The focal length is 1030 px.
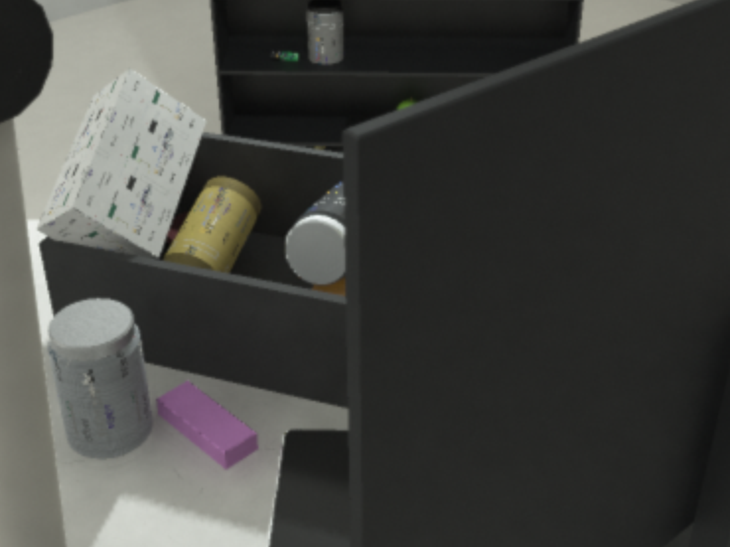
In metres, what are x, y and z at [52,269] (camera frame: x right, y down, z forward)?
(-0.301, -0.004, 0.993)

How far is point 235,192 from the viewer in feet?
3.580

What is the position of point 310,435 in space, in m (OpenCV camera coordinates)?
(-0.048, 0.143, 0.925)

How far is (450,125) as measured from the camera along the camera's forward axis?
35.9 cm

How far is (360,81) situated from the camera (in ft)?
8.901

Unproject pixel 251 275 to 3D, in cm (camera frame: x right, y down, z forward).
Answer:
(-12.5, 0.2, 113.9)

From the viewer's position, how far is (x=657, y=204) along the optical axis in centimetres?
47.6

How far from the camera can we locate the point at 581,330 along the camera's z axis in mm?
481

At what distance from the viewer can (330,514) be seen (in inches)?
33.47

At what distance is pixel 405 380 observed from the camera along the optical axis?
409 millimetres

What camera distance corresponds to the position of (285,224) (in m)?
1.191

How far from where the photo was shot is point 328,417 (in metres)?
0.956
